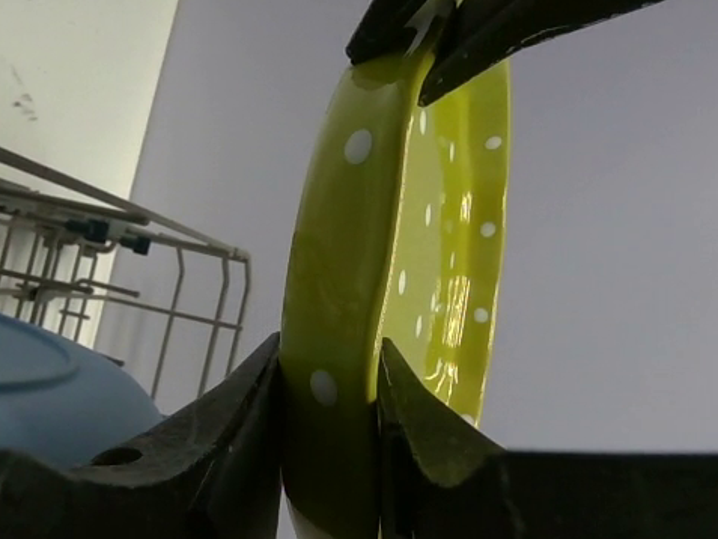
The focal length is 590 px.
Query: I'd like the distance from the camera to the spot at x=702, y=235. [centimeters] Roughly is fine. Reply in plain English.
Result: 53 centimeters.
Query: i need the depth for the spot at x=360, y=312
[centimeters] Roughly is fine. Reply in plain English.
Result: Estimated at 11 centimeters.
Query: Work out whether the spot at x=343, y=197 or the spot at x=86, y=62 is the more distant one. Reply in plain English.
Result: The spot at x=86, y=62, I'd say.
